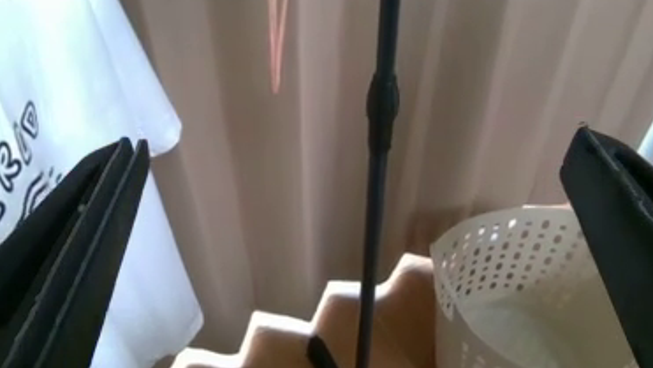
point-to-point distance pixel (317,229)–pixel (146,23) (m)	0.6
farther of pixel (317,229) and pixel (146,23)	pixel (317,229)
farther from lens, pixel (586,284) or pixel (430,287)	pixel (430,287)
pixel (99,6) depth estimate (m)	0.6
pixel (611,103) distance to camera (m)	1.3
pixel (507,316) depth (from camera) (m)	1.3
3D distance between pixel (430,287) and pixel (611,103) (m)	0.6
